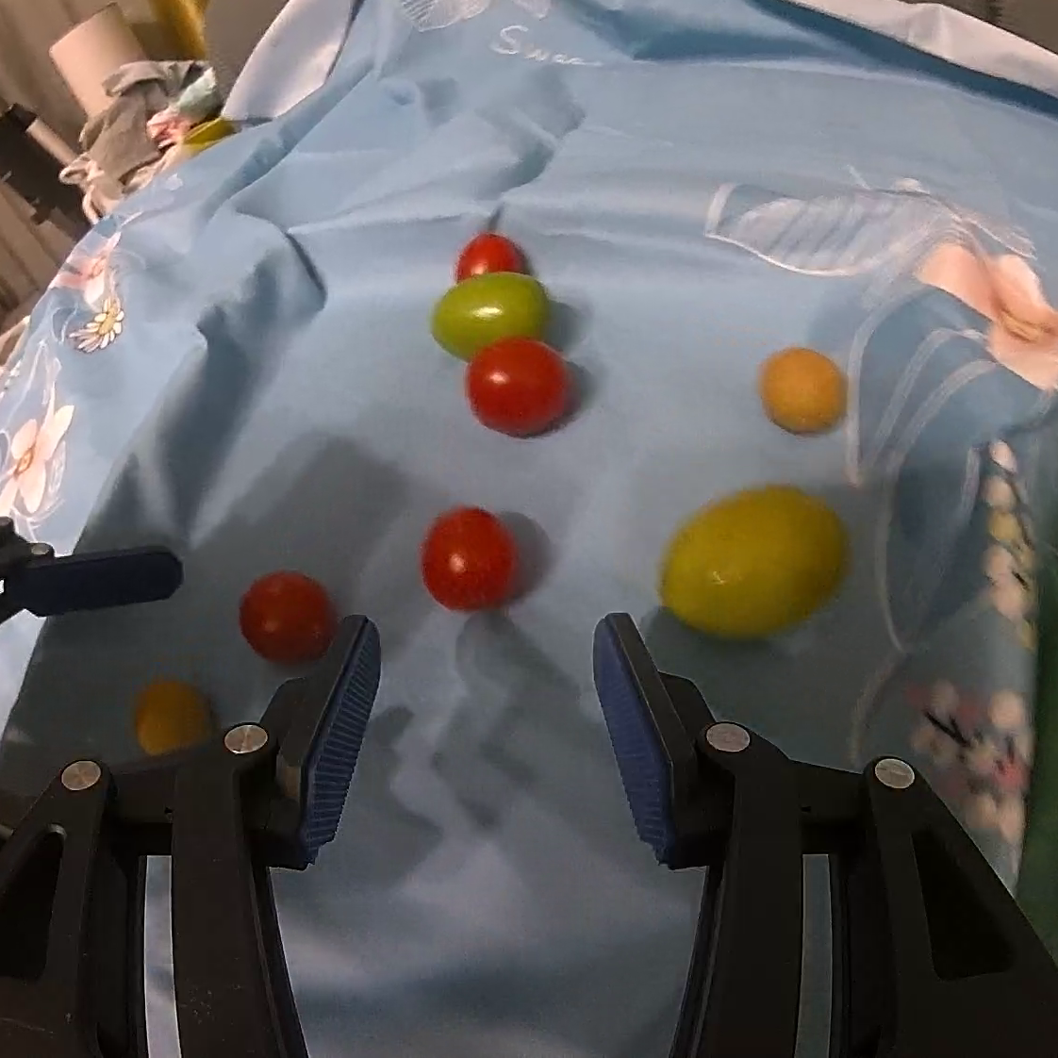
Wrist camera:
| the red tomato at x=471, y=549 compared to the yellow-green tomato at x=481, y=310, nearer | The red tomato |
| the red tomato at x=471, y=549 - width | 2.5cm |
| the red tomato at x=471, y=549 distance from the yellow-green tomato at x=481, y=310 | 8.4cm |
